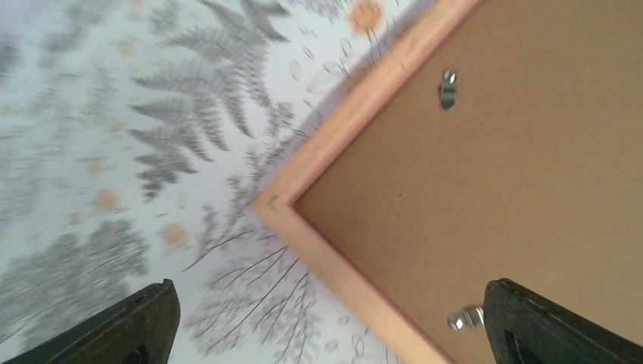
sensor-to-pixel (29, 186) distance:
23.4 centimeters
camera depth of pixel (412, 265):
17.6 centimeters
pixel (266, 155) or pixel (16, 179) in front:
pixel (266, 155)
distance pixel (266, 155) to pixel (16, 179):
19.3 centimeters
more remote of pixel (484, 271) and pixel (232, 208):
pixel (232, 208)
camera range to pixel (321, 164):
18.3 centimeters
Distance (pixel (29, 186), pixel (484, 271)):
30.5 centimeters
